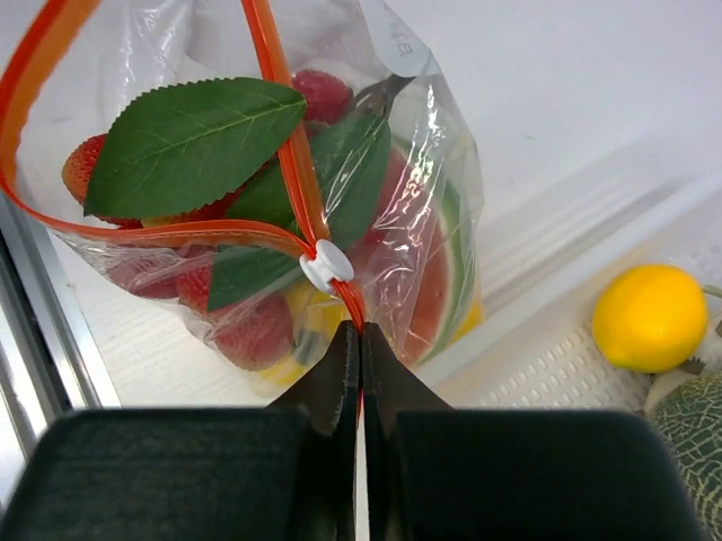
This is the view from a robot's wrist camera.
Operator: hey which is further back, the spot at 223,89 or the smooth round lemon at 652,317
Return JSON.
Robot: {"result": "smooth round lemon at 652,317"}
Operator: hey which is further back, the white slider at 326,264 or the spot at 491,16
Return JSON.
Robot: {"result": "spot at 491,16"}
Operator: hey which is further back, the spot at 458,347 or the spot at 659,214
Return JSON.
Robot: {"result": "spot at 659,214"}
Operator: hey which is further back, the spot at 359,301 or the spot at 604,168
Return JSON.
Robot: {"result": "spot at 604,168"}
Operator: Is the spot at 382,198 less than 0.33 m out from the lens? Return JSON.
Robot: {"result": true}
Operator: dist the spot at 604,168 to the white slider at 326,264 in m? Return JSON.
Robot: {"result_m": 0.363}
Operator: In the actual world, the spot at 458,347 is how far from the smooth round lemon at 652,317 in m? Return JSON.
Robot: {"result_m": 0.153}
